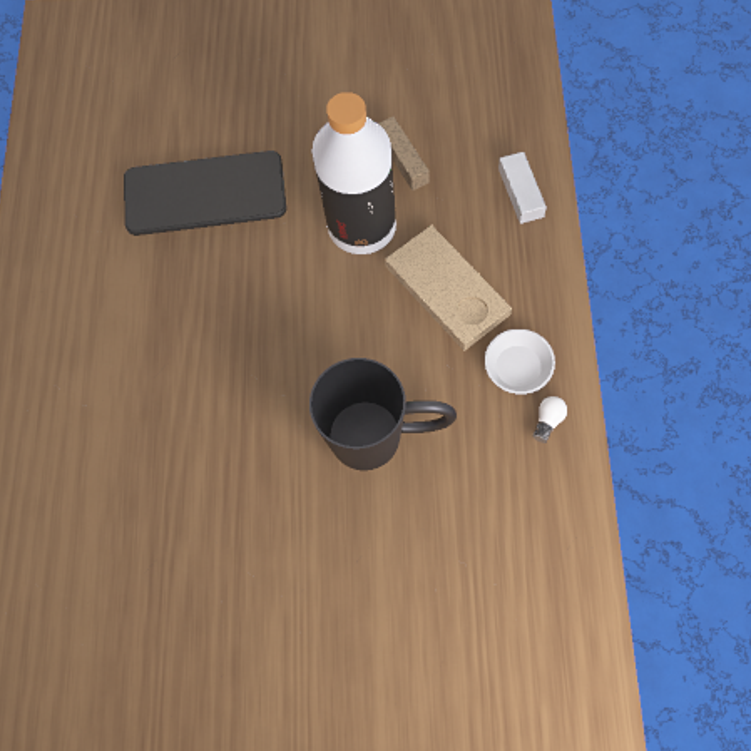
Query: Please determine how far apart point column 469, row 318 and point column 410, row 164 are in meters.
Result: 0.163
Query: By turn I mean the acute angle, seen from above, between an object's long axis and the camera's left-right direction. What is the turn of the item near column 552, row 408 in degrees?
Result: 62
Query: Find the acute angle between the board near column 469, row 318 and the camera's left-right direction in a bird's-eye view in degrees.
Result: 51
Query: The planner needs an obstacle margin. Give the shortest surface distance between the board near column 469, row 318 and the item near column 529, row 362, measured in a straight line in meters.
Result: 0.013
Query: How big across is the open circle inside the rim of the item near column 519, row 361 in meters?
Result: 0.057
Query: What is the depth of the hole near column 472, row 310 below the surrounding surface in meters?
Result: 0.005
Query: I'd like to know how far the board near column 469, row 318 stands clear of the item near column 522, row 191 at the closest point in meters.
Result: 0.070
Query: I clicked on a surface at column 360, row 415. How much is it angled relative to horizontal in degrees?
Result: 0
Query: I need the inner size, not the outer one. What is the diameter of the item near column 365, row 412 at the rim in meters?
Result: 0.072
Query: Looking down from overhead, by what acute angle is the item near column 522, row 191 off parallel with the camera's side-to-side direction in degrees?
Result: 74
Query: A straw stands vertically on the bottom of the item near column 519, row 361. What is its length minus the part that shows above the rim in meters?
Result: 0.013
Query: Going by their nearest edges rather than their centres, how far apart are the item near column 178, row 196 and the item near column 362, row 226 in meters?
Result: 0.041
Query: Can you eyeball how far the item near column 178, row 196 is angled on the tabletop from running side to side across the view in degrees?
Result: 7
